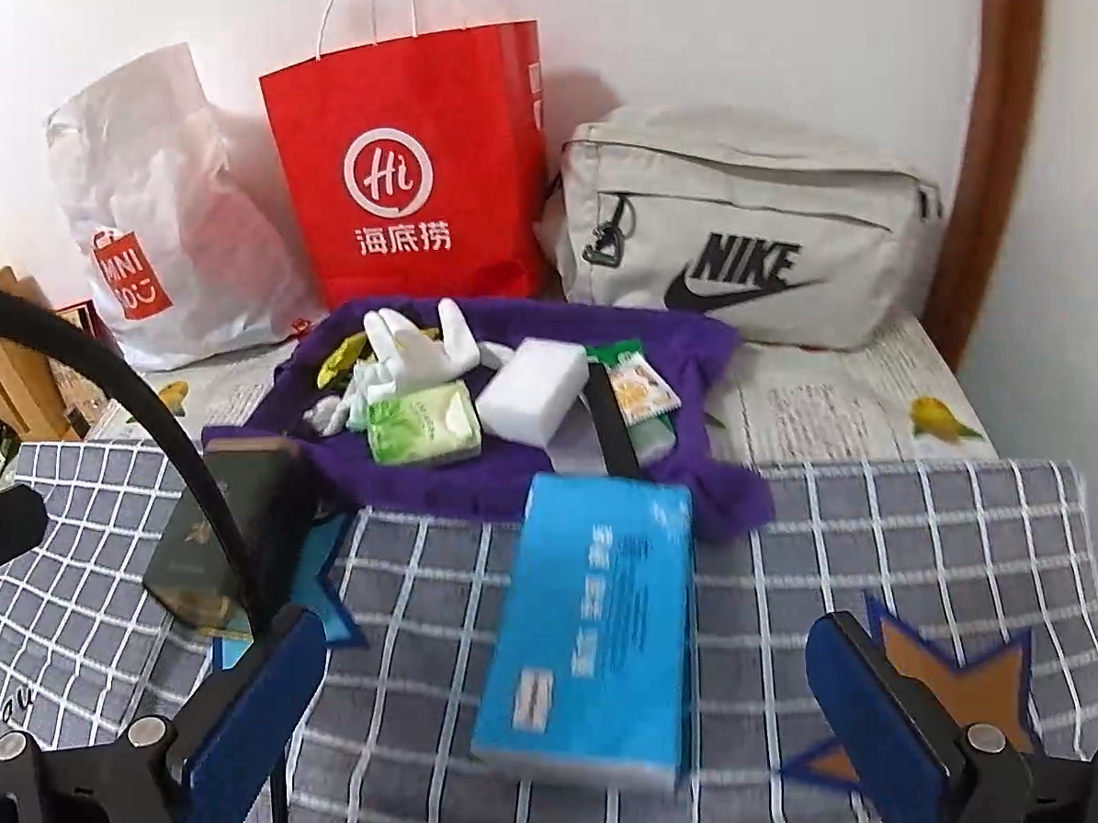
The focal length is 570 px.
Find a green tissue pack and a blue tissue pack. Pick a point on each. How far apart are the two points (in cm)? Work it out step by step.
Green tissue pack: pixel (422, 423), depth ≈ 37.8 cm
Blue tissue pack: pixel (594, 634), depth ≈ 24.1 cm
Gap across the image ≈ 14.9 cm
Depth gap = 37.8 - 24.1 = 13.7 cm
Straight-line distance = √(gap across the image² + depth gap²) = √(14.9² + 13.7²) = 20.2 cm
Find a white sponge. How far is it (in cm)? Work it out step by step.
Position in the image: (532, 387)
Opposite edges: (501, 369), (568, 410)
Apparent size = √((568 - 501)² + (410 - 369)²) = 79 px
Physical size ≈ 5.8 cm
Depth = focal length · physical size / apparent size = 570 · 5.8 / 79 = 41.8 cm
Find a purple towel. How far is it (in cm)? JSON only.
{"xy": [674, 339], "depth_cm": 45.1}
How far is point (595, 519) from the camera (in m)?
0.29
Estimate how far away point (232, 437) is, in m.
0.35
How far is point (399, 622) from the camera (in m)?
0.31
